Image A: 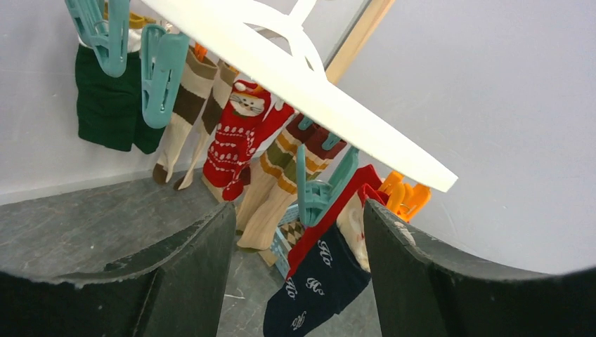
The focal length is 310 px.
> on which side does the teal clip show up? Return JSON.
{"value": "left"}
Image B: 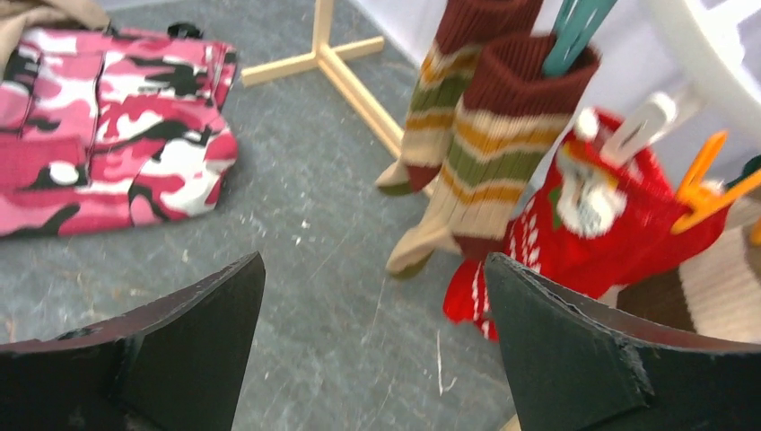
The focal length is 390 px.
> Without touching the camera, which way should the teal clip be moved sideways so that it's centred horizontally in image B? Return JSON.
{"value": "left"}
